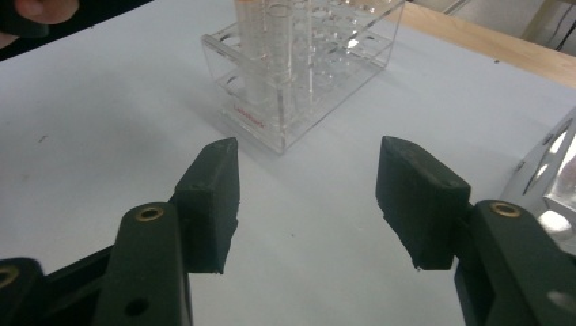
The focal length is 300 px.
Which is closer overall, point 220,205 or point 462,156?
point 220,205

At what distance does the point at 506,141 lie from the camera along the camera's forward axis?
24.1 centimetres

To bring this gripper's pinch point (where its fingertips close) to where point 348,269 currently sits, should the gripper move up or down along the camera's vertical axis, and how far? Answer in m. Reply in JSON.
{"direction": "down", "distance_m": 0.058}

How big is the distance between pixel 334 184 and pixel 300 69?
0.09m

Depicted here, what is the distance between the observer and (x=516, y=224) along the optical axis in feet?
0.22

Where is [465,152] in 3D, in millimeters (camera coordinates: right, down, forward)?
(143, -9, 235)

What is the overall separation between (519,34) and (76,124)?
2.06m

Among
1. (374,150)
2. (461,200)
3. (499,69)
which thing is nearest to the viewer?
(461,200)

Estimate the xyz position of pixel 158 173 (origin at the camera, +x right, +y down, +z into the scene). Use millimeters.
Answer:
(-101, 7, 230)

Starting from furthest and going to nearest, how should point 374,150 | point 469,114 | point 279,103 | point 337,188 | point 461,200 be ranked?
1. point 469,114
2. point 374,150
3. point 337,188
4. point 279,103
5. point 461,200

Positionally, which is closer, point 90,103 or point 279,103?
point 279,103

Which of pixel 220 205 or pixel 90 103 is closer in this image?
pixel 220 205

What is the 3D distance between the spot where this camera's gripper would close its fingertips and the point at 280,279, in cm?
9.4

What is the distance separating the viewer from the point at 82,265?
68mm

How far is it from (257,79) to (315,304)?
14.5 centimetres

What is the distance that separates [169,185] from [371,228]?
0.15m

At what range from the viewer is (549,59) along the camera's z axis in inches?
13.34

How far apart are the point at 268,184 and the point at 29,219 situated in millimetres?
171

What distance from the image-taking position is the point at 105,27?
1.187ft

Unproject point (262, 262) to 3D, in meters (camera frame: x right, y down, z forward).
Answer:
(-0.015, 0.063, 0.187)

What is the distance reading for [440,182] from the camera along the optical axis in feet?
0.25

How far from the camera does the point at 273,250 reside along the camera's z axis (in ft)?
0.63

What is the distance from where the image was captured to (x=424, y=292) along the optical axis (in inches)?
6.86

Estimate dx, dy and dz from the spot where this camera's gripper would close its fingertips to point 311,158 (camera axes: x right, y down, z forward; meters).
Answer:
(0.011, -0.013, 0.123)

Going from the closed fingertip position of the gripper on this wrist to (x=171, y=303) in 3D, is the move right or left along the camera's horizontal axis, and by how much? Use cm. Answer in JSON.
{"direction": "left", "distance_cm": 2.8}

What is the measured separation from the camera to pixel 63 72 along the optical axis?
30.8 cm

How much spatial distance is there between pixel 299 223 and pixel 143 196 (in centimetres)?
11.7
